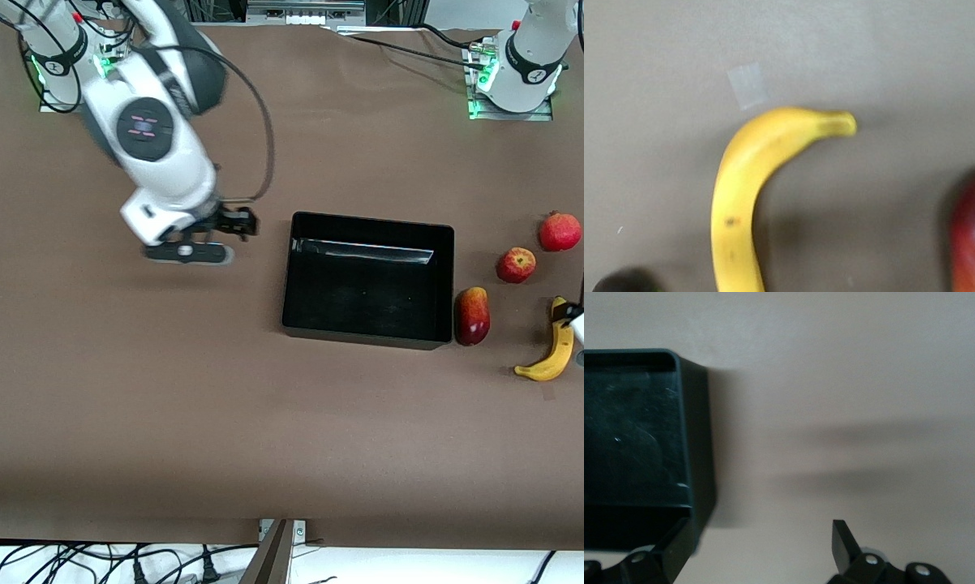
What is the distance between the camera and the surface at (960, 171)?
About 32.3 cm
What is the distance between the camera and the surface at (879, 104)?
About 32.0 cm
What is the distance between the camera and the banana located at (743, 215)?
About 30.3 cm
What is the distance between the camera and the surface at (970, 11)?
About 30.6 cm
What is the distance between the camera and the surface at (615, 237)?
About 35.3 cm
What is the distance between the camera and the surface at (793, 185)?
About 33.5 cm
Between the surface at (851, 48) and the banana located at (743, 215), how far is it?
About 14.0 cm
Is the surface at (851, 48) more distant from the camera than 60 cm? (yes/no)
No
